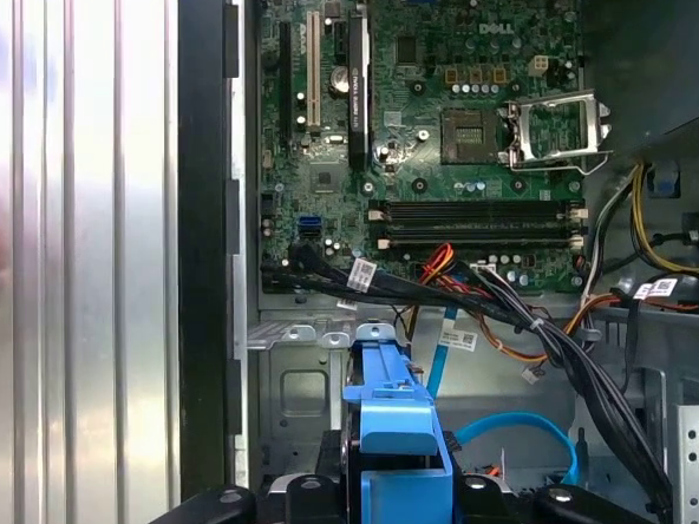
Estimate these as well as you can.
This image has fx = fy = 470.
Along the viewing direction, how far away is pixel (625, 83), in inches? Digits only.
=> 12.4
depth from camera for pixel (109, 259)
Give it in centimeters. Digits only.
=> 37.2
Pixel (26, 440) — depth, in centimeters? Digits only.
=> 36.6
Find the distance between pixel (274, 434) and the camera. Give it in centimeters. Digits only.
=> 36.1
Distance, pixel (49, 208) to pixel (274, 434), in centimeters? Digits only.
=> 25.3
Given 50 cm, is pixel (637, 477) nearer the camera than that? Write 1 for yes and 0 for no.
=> 1
